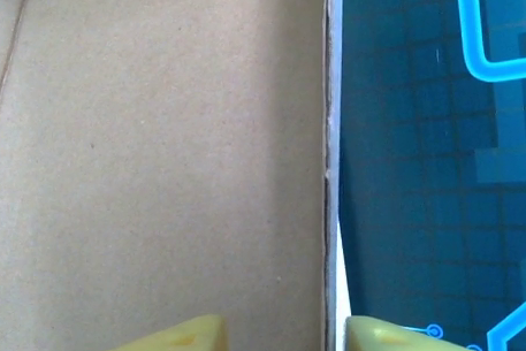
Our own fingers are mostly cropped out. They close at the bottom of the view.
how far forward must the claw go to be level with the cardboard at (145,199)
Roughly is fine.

6 centimeters

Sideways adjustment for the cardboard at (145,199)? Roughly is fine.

4 centimeters left

